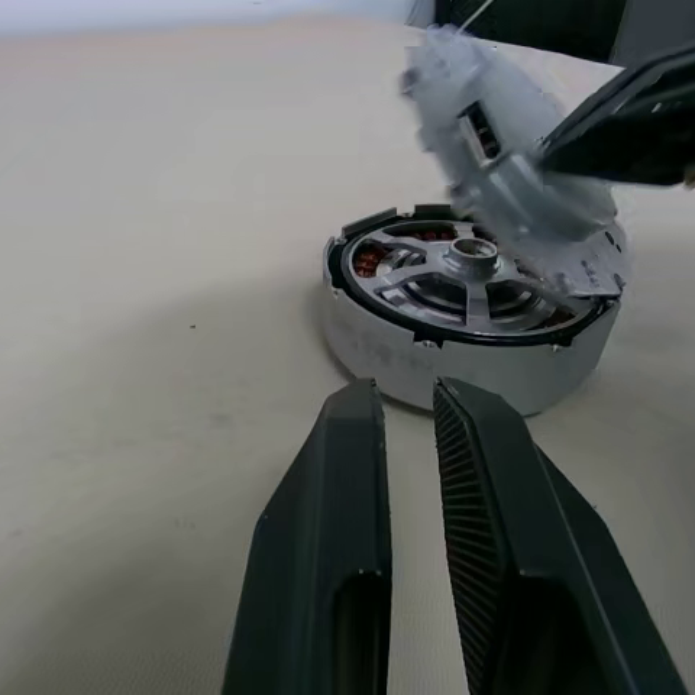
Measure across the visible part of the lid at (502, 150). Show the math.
Physical size ≈ 8.2 cm
Endpoints: (430, 29), (590, 295)
Size in pixels = √((590 - 430)² + (295 - 29)²) = 310 px
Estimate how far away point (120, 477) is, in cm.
13.9
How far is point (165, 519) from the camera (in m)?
0.130
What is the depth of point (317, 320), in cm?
20.1
